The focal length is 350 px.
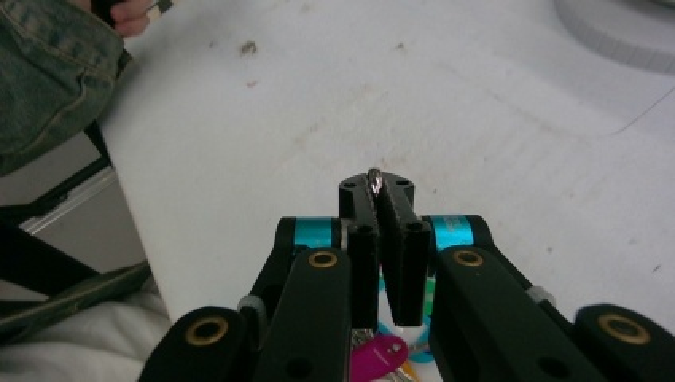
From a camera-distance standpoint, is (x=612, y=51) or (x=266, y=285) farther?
(x=612, y=51)

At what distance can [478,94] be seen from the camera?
0.242 metres

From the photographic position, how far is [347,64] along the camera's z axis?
0.968 feet

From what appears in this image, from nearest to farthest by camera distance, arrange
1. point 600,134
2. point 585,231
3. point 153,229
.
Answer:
point 585,231
point 600,134
point 153,229

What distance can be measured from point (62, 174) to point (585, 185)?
1.691 meters

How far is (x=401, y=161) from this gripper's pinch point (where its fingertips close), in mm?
127

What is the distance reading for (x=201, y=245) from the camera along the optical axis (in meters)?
0.245

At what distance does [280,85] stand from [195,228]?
0.467 feet

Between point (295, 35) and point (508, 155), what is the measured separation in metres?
0.230

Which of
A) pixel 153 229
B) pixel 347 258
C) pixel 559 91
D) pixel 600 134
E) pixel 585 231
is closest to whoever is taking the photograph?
pixel 347 258

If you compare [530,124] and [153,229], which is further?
[153,229]

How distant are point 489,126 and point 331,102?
120mm

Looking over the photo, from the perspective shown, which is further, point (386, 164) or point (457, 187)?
point (386, 164)

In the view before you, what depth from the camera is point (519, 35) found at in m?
0.258

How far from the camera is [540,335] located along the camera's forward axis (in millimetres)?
50

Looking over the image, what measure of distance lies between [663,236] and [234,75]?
0.333m

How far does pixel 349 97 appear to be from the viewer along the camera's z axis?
0.275 metres

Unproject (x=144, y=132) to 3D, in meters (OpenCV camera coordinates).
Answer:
(-0.185, -0.055, 0.329)

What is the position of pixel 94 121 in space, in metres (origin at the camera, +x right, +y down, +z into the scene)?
(-0.260, -0.074, 0.369)

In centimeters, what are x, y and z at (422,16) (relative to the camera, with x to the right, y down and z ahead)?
(7.4, -15.1, 29.9)

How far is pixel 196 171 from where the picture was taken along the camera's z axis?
0.928ft

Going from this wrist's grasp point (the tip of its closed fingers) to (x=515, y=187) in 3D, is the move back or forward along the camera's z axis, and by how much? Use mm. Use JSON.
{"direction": "forward", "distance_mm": 90}

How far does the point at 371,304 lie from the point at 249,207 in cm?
18.2

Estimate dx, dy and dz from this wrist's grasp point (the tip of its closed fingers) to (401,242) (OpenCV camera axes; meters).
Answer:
(0.006, 0.006, -0.032)

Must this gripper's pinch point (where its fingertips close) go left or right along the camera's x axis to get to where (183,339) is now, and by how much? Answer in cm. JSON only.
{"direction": "left", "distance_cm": 3.2}

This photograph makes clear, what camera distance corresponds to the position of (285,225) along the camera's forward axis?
0.088m

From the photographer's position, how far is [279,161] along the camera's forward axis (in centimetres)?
26.3
